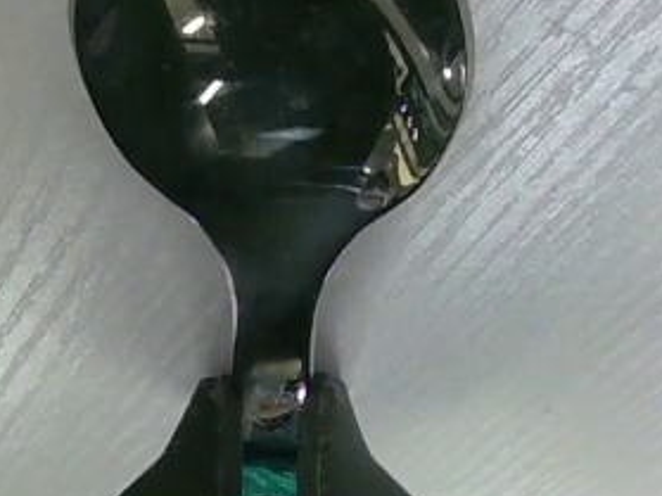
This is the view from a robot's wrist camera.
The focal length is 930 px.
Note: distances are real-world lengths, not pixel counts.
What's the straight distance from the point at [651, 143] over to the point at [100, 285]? 7.7 centimeters
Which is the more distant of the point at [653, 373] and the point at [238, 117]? the point at [653, 373]
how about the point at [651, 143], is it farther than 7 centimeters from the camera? yes
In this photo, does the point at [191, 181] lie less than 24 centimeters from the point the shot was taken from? yes
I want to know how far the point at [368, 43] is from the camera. 10.5 centimeters
